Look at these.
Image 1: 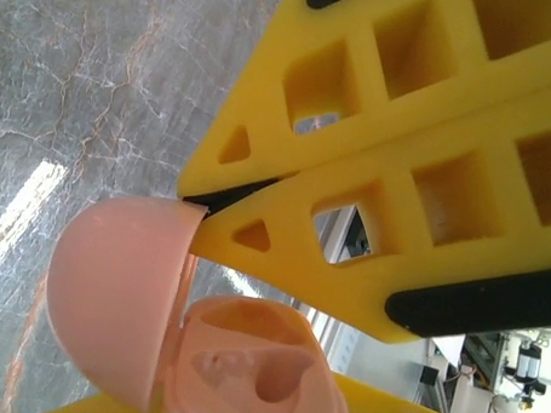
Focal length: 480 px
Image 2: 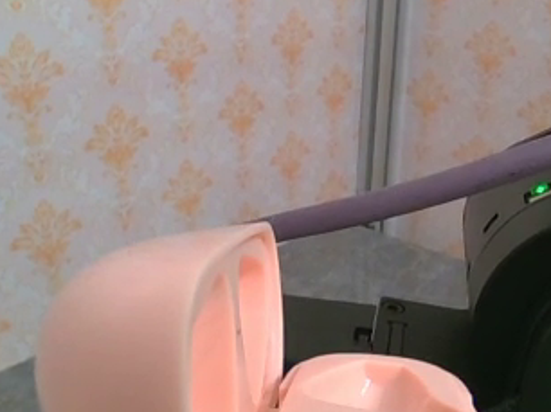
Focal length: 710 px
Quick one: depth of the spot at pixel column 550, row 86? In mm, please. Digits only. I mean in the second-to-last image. 54
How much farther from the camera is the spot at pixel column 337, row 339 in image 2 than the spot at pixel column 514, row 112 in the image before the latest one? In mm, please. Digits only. 141
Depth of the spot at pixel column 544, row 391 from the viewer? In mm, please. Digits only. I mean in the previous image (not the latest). 3249
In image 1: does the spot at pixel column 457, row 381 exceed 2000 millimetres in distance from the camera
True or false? False.
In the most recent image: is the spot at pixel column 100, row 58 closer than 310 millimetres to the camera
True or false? False.
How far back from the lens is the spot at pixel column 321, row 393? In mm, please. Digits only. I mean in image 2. 75
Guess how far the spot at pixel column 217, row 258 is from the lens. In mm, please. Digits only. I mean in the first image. 71
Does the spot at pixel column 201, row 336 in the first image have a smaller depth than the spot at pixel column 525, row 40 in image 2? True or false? True.
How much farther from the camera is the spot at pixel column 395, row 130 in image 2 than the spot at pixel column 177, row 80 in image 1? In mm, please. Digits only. 621
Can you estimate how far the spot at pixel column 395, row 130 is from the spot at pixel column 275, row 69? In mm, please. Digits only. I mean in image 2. 189
